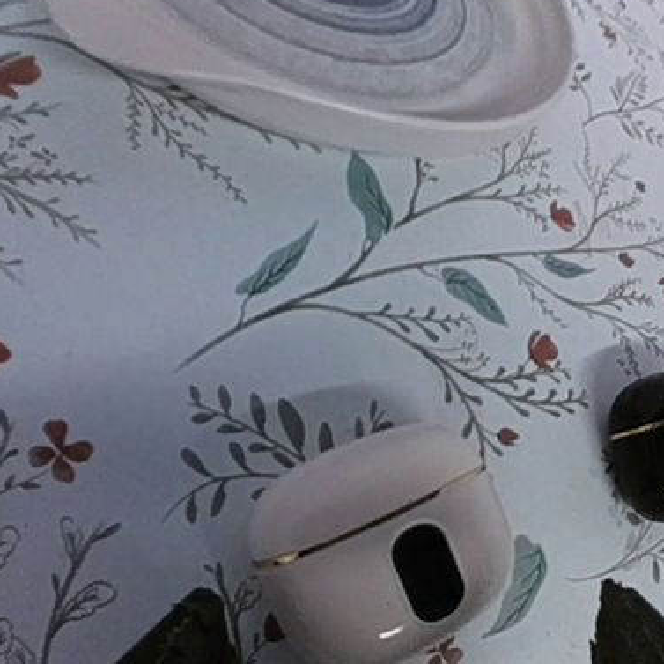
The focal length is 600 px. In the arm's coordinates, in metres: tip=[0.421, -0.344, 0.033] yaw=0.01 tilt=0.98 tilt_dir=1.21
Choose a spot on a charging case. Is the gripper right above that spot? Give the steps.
Charging case: pixel (379, 541)
Going straight down, the gripper lands at: (395, 619)
Offset right in the image: about -0.004 m
Offset up in the image: about 0.015 m
Image right, in the arm's axes = (cos(yaw), sin(yaw)) = (cos(0.01), sin(0.01)) = (1.000, 0.010)
Image up, in the arm's axes = (-sin(yaw), cos(yaw)) = (-0.010, 1.000)
Move = offset right * image right + offset up * image up = -0.004 * (1.000, 0.010) + 0.015 * (-0.010, 1.000) = (-0.004, 0.015) m
New position = tip + move = (0.421, -0.344) + (-0.004, 0.015) = (0.417, -0.329) m
Distance to move = sqrt((-0.004)^2 + 0.015^2) = 0.016 m
Lined up (within 0.02 m)? 0.016 < 0.02, so yes
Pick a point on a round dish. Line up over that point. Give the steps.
Round dish: pixel (376, 27)
Going straight down, the gripper lands at: (395, 619)
Offset right in the image: about -0.004 m
Offset up in the image: about 0.165 m
Image right, in the arm's axes = (cos(yaw), sin(yaw)) = (cos(0.01), sin(0.01)) = (1.000, 0.010)
Image up, in the arm's axes = (-sin(yaw), cos(yaw)) = (-0.010, 1.000)
Move = offset right * image right + offset up * image up = -0.004 * (1.000, 0.010) + 0.165 * (-0.010, 1.000) = (-0.006, 0.165) m
New position = tip + move = (0.421, -0.344) + (-0.006, 0.165) = (0.415, -0.179) m
Distance to move = sqrt((-0.006)^2 + 0.165^2) = 0.165 m
Lined up before the move (within 0.02 m)? 0.165 >= 0.02, so no
